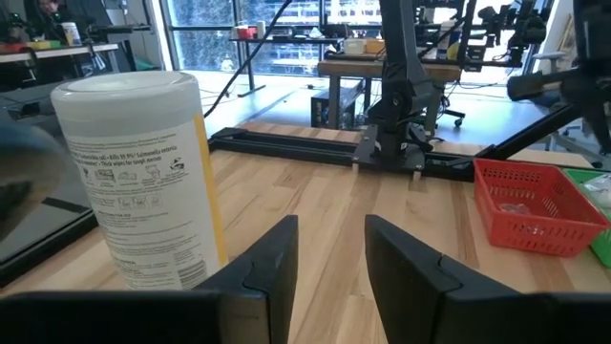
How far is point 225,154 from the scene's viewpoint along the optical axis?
648mm

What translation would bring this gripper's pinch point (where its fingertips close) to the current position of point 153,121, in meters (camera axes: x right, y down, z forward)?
(-0.122, -0.057, 0.113)

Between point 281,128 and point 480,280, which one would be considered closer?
point 480,280

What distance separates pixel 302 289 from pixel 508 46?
1.84 metres

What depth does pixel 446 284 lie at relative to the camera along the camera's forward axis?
0.06m

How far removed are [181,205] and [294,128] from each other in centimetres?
55.1

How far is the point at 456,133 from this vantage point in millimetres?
2982

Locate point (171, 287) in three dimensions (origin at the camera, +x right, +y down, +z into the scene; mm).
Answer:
(-126, 103, 283)

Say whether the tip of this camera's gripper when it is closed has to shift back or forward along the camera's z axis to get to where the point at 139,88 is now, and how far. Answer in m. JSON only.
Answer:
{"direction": "forward", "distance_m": 0.112}

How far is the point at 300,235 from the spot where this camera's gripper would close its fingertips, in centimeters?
30.5

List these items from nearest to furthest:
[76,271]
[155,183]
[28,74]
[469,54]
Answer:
[155,183] < [76,271] < [469,54] < [28,74]

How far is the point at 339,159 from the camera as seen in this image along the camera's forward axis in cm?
58.9

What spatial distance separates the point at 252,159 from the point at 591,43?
51.8 centimetres

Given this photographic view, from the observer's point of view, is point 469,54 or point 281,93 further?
point 281,93

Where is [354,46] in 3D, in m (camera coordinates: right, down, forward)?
(0.308, -0.838, 2.011)

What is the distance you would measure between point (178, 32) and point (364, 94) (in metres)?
3.66

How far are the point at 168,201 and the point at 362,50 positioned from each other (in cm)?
200.7

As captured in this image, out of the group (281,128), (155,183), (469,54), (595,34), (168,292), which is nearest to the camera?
(168,292)

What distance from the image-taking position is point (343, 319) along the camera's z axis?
0.964ft

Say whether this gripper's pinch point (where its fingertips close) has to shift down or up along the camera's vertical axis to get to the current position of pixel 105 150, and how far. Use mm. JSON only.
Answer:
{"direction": "up", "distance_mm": 37}

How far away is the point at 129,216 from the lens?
0.24m

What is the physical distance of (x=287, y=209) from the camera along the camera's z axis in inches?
18.15

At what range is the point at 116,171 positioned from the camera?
0.745ft

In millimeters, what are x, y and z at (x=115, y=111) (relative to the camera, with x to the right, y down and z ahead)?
(-132, -44, 211)

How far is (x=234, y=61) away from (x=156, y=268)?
16.495 feet

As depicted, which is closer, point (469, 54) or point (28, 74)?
point (469, 54)

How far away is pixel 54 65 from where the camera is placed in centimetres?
300.7
